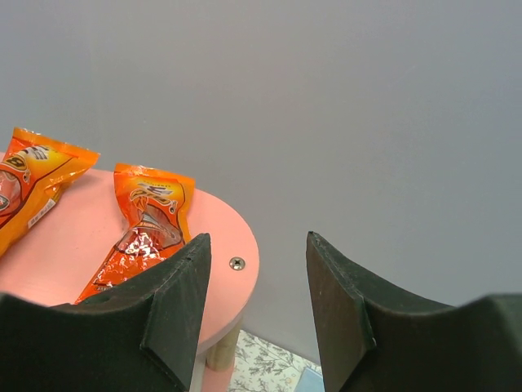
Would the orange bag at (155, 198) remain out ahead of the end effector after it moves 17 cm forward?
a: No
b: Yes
a
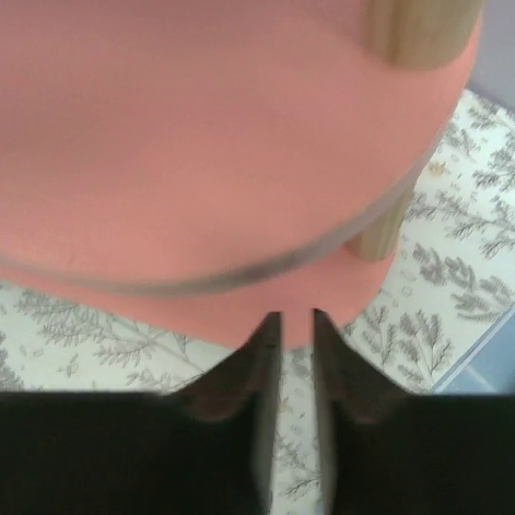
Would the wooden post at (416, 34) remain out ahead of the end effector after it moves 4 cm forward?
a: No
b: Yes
a
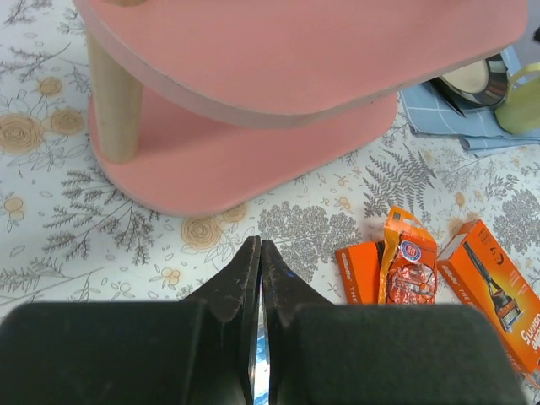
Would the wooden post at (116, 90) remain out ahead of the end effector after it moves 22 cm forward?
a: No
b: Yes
a
